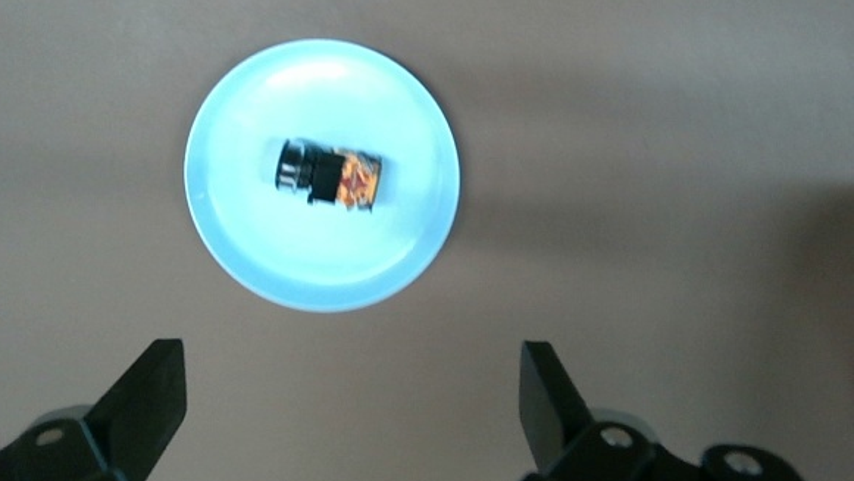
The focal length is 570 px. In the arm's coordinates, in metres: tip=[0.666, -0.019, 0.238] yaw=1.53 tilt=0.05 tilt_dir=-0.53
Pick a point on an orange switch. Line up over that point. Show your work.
Orange switch: pixel (332, 174)
Where the gripper would land: (382, 201)
Offset right in the image ≈ -0.031 m
Offset up in the image ≈ 0.024 m
Image right, in the arm's axes = (cos(yaw), sin(yaw)) = (cos(1.53), sin(1.53)) = (0.041, 0.999)
Image up, in the arm's axes = (-sin(yaw), cos(yaw)) = (-0.999, 0.041)
Move = offset right × image right + offset up × image up = -0.031 × (0.041, 0.999) + 0.024 × (-0.999, 0.041) = (-0.025, -0.030) m
Target = tip + move = (0.666, -0.019) + (-0.025, -0.030) = (0.641, -0.049) m
Length of the move = √((-0.025)² + (-0.030)²) = 0.039 m
Lined up before moving (within 0.02 m)? 0.039 ≥ 0.02, so no
